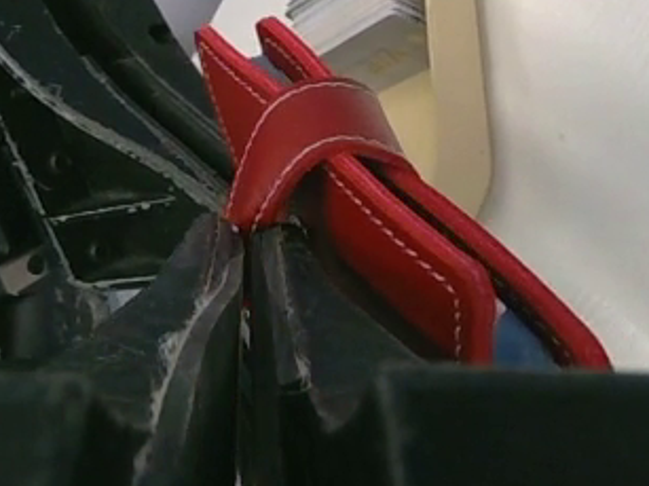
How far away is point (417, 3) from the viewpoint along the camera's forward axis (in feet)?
1.31

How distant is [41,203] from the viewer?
22.3 cm

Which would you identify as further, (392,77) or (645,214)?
(392,77)

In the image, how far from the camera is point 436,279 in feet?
0.40

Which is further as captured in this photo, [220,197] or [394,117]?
[394,117]

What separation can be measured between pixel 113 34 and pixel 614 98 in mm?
226

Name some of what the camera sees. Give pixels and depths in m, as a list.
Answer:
- tan dish [453, 75]: 0.391 m

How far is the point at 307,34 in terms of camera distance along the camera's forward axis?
0.44 meters

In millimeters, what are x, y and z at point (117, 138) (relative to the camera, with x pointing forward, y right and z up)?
(202, -52, 25)

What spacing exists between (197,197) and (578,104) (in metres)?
0.23

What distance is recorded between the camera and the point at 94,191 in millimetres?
226

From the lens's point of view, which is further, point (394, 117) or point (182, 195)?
point (394, 117)

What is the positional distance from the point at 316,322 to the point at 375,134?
0.182 feet

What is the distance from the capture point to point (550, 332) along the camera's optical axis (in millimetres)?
122

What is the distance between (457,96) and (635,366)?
0.460 ft

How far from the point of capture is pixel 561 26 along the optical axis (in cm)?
38.2

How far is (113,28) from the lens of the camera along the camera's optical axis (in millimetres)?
216

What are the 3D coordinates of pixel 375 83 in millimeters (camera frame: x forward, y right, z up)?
(458, 28, 88)
